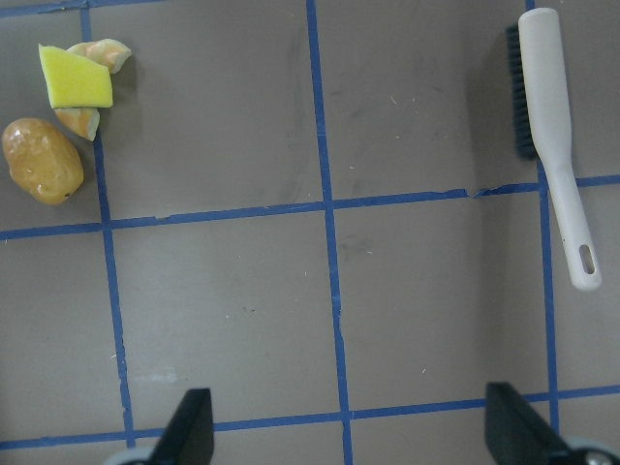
(1) Relative to my fingertips, how far to the side is the brush?
Solution: 0.211 m to the right
(2) Measure how far the brush sits above or below the gripper's centerline in the wrist view.
Solution: 0.128 m up
(3) Give the along-axis distance from the fingertip plane to the brush.
Solution: 0.294 m
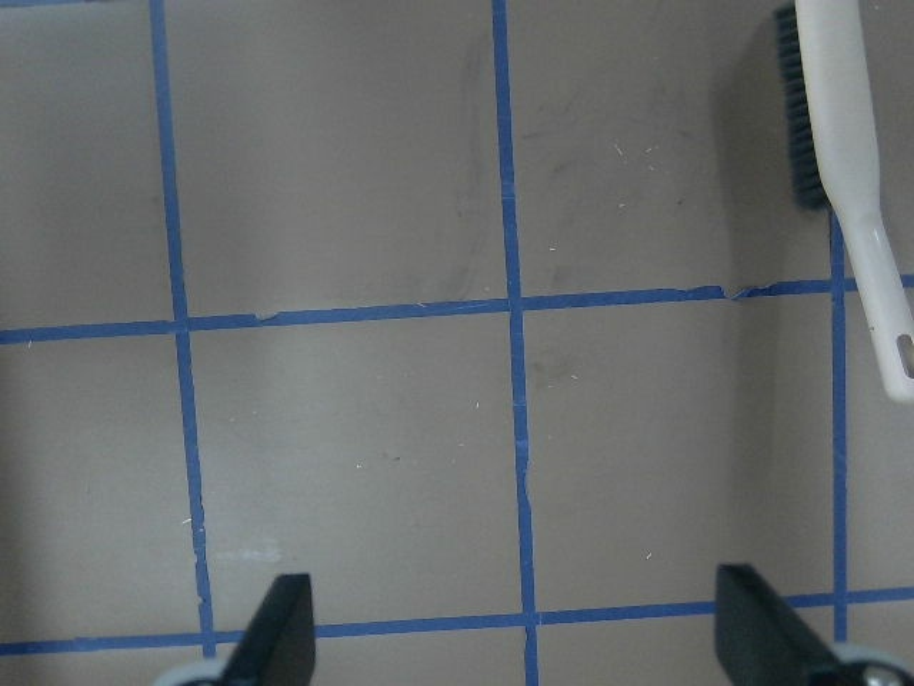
(4) Relative to my fingertips, how far to the side is the white brush handle at (830, 27)?
Solution: 0.220 m to the right
(5) Measure how far the white brush handle at (830, 27) sits above or below the gripper's centerline in the wrist view.
Solution: 0.231 m up
(6) Give the along-axis distance from the fingertip plane to the white brush handle at (830, 27).
Solution: 0.285 m
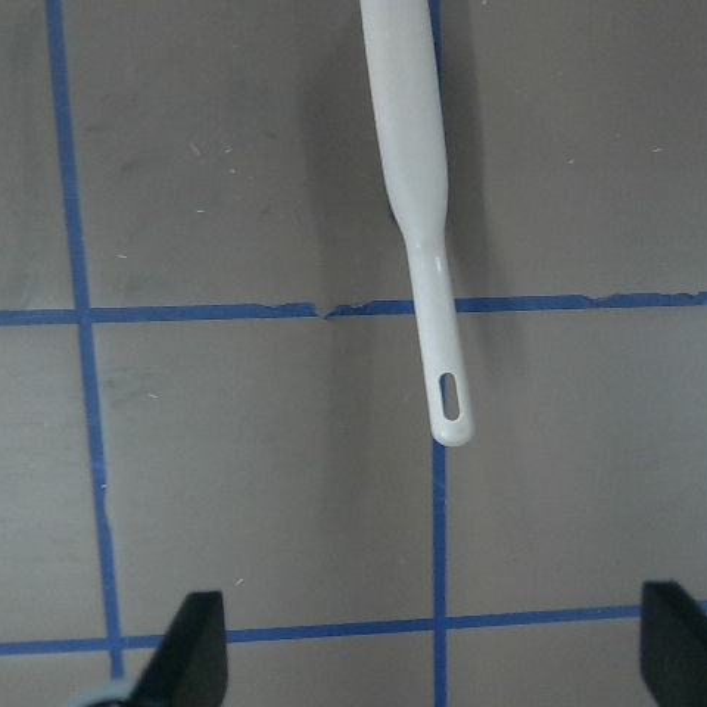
(7) Relative to my fingertips, how far to the side is the white brush handle at (398, 36)?
Solution: 0.002 m to the left
(8) Measure how far the white brush handle at (398, 36) sits above or below the gripper's centerline in the wrist view.
Solution: 0.214 m up
(9) Give the along-axis distance from the fingertip plane to the white brush handle at (398, 36).
Solution: 0.249 m
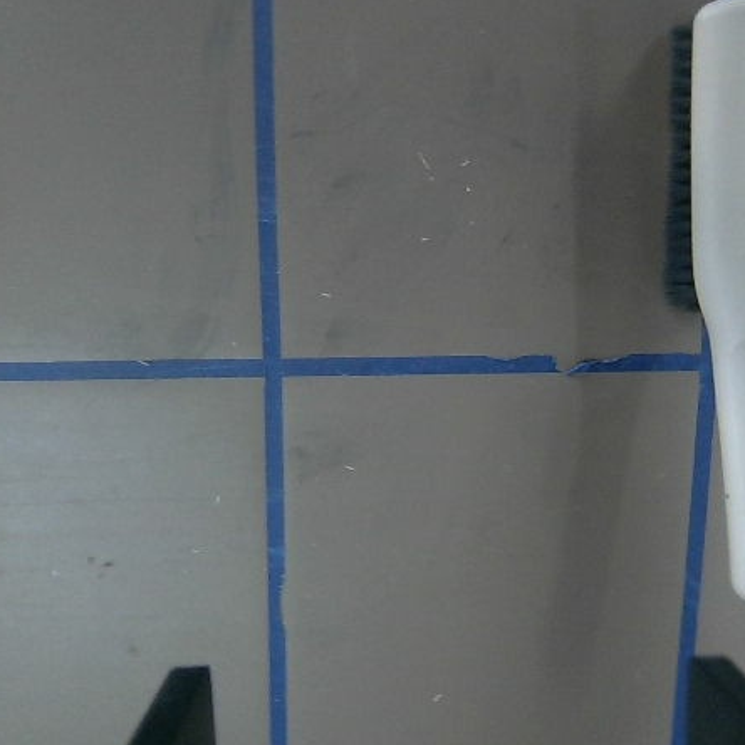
(10) Relative to my fingertips, how far to the side is the white brush handle at (735, 31)?
Solution: 0.141 m to the right
(11) Measure how far the white brush handle at (735, 31) sits above or below the gripper's centerline in the wrist view.
Solution: 0.200 m up
(12) Give the along-axis distance from the fingertip plane to the white brush handle at (735, 31).
Solution: 0.206 m
